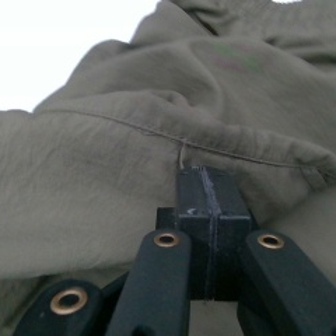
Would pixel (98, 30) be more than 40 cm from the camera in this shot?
No.
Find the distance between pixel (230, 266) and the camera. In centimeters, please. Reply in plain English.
Seen from the camera, pixel (230, 266) lies at a depth of 7.7 cm.
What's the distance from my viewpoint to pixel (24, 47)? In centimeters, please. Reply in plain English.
Along the camera's viewing axis, pixel (24, 47) is 27.3 cm out.
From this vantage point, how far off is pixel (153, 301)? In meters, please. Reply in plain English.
Pixel (153, 301) lies at roughly 0.053 m from the camera.
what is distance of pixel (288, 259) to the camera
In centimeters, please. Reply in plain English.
Pixel (288, 259) lies at roughly 6.3 cm from the camera.
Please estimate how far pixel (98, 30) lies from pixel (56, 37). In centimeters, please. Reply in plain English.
The distance separating pixel (98, 30) and pixel (56, 37) is roughly 3.9 cm.
